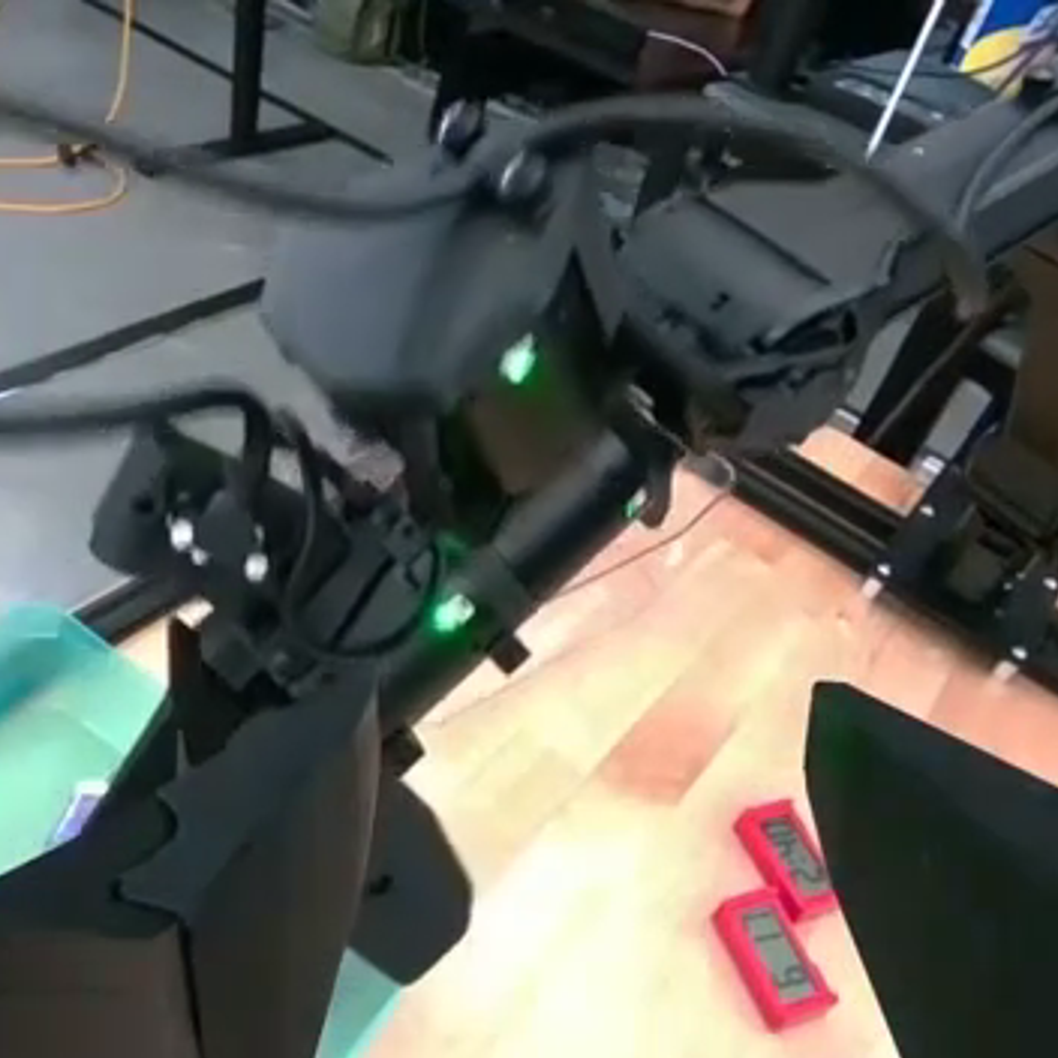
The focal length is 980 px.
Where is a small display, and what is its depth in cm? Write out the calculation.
Position in the image: (773, 837)
Edge pixels: (758, 808), (818, 912)
Span in pixels = sqrt((818 - 758)**2 + (912 - 808)**2) = 120 px
Actual span ~ 6.1 cm
Distance = focal length * actual span / span in pixels = 980 * 6.1 / 120 = 49.8 cm
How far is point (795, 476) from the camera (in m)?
0.797
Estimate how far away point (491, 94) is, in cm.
258.6
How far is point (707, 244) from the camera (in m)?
0.288
